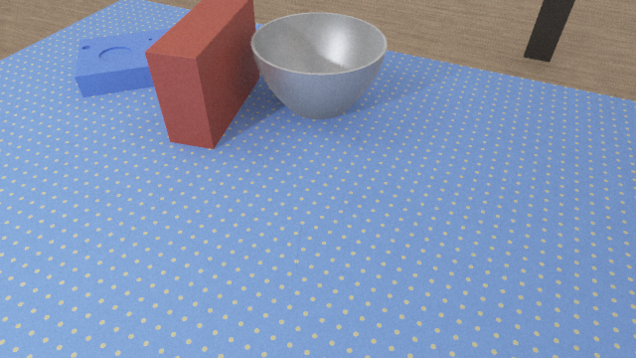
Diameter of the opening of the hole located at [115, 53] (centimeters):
4.6 centimetres
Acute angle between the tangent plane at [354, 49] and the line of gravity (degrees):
23°
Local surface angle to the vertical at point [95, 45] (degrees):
90°
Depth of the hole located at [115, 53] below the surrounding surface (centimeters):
0.3 centimetres
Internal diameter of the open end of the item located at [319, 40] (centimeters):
16.3 centimetres
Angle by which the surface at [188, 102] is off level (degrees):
90°
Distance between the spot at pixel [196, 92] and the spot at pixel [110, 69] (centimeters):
20.6 centimetres
